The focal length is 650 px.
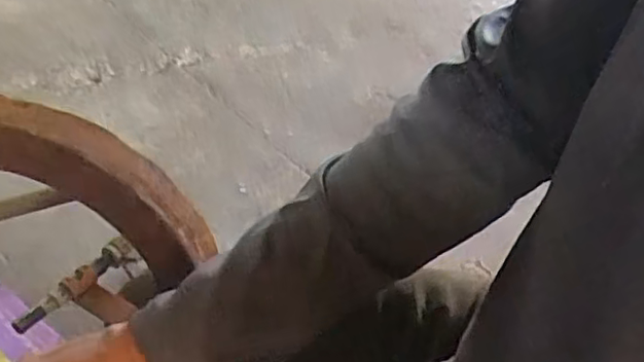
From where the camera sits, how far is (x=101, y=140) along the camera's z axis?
1.332ft

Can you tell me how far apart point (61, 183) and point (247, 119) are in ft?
2.961

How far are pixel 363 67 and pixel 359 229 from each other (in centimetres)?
115.7

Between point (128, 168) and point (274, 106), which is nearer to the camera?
point (128, 168)

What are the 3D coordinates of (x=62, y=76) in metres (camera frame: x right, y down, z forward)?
(-0.538, -0.216, 1.374)

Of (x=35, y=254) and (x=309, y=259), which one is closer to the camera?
(x=309, y=259)

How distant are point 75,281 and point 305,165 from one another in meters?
0.791

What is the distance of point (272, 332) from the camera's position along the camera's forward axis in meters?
0.368

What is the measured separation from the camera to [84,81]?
1.384 metres

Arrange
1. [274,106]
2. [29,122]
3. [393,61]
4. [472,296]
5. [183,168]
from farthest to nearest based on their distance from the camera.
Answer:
[393,61]
[274,106]
[183,168]
[472,296]
[29,122]

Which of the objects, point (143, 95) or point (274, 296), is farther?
point (143, 95)

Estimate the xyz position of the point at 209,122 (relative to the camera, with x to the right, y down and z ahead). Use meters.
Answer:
(-0.222, -0.115, 1.295)

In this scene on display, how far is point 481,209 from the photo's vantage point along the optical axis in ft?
1.306

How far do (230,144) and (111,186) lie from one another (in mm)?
836

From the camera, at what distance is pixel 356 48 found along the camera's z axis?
1.529m

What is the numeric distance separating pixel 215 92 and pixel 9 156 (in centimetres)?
98.6

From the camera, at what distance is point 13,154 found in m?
0.391

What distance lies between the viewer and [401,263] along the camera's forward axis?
15.64 inches

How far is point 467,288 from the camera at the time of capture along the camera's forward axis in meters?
0.534

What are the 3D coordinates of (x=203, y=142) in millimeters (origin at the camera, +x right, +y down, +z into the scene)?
(-223, -72, 1231)

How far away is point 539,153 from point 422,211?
0.079 meters

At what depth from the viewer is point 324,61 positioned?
149.1cm

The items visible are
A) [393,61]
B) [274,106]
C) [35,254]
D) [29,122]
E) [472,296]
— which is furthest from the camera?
[393,61]
